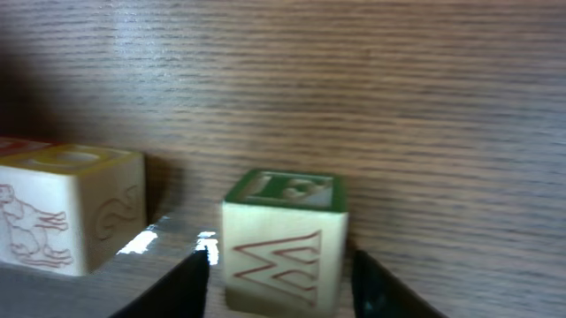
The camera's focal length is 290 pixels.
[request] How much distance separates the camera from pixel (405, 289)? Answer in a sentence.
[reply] From the viewpoint of this photo, pixel (405, 289) is 2.6 inches away.
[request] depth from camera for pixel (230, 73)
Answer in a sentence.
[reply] Pixel (230, 73) lies at roughly 3.5 inches from the camera.
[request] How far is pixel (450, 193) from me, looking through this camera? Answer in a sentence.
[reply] Pixel (450, 193) sits 3.4 inches from the camera.
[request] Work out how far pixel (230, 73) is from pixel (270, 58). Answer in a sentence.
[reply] The vector from pixel (230, 73) to pixel (270, 58) has a length of 0.5 inches.
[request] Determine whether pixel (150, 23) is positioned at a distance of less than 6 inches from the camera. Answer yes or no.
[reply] Yes.
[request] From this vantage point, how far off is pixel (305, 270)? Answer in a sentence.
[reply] The image puts pixel (305, 270) at a depth of 2.7 inches.
